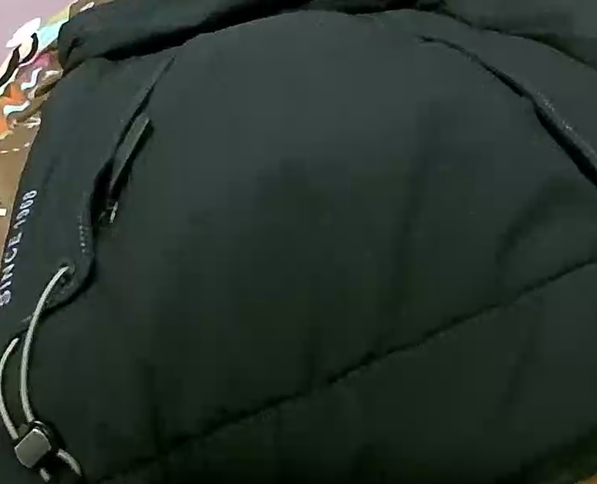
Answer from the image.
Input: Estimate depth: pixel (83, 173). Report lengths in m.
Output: Around 0.19 meters
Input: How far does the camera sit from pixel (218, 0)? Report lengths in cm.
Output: Around 31 centimeters
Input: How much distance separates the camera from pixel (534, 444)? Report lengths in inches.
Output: Around 4 inches
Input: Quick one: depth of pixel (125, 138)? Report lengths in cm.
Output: Around 19 centimeters
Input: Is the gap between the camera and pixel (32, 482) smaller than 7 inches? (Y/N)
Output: Y
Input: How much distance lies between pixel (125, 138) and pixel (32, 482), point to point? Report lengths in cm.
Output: Around 13 centimeters
